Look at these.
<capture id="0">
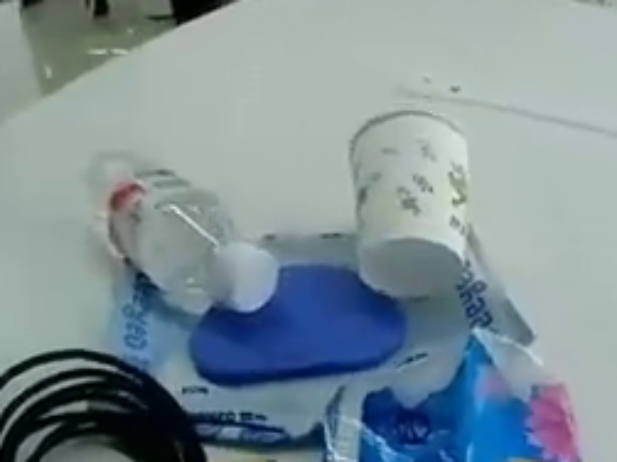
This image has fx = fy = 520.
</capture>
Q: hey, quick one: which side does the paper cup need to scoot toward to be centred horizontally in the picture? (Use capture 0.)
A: left
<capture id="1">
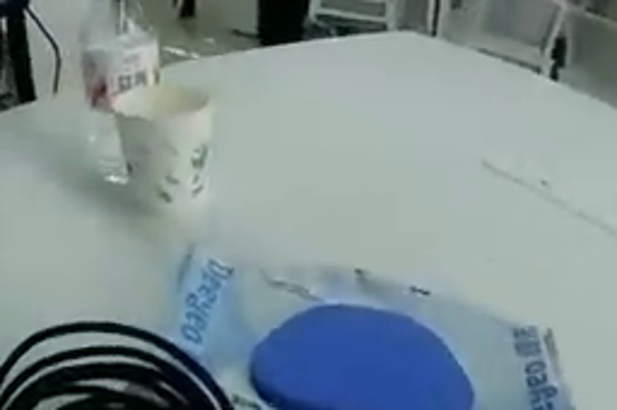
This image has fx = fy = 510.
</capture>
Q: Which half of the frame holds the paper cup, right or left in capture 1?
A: left
